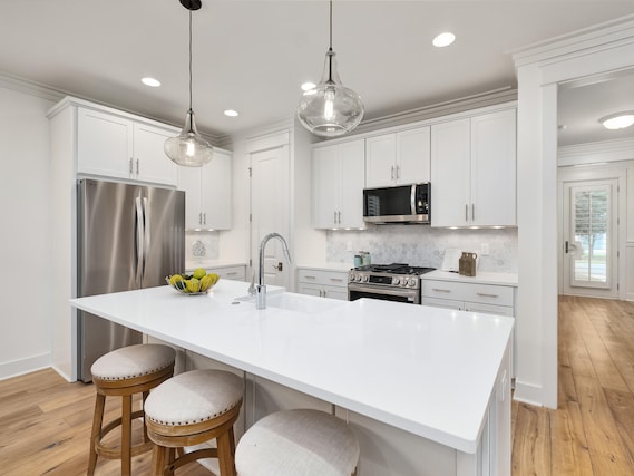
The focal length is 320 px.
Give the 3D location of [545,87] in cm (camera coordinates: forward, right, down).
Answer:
(231, 167, -110)

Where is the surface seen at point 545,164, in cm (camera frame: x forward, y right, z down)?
(230, 166, -53)

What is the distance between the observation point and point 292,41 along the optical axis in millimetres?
2308

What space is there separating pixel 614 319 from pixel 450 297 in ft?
11.7

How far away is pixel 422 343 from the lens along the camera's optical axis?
3.70 feet

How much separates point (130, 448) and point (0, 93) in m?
3.18

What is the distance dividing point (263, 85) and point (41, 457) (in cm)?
309

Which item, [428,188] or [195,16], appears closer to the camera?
[195,16]

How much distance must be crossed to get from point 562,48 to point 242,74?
7.99ft

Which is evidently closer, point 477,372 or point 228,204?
point 477,372

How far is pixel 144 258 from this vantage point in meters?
3.10

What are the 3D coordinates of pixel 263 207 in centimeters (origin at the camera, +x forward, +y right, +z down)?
(409, -67, -38)

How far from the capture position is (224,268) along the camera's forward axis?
3.96 meters

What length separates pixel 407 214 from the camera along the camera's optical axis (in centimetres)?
328

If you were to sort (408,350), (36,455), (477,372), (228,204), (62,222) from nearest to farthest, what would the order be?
(477,372)
(408,350)
(36,455)
(62,222)
(228,204)

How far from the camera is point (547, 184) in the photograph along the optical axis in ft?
7.52

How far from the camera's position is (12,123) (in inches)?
115

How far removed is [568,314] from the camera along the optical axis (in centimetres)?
481

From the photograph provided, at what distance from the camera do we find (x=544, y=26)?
81.9 inches

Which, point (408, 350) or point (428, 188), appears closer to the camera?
point (408, 350)

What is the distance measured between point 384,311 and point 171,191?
8.79ft

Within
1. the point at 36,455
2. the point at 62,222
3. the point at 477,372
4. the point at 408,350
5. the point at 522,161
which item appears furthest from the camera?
the point at 62,222

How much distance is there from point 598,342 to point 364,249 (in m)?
2.87
